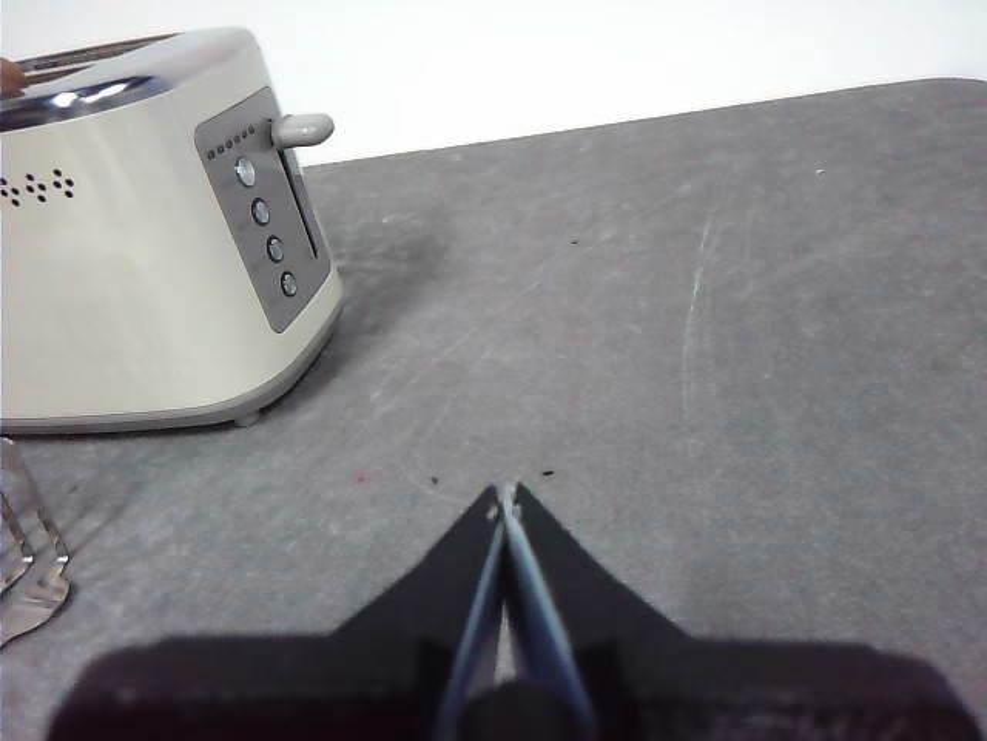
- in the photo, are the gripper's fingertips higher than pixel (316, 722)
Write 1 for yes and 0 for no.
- 1.
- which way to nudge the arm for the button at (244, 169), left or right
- It's left for the button at (244, 169).
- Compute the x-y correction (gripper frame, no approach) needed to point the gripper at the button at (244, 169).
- The gripper should go 13.0cm to the left and 3.9cm up.
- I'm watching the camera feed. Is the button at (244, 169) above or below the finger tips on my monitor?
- In the image, the button at (244, 169) is above the finger tips.
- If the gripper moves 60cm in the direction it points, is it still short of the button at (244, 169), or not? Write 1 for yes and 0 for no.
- 0
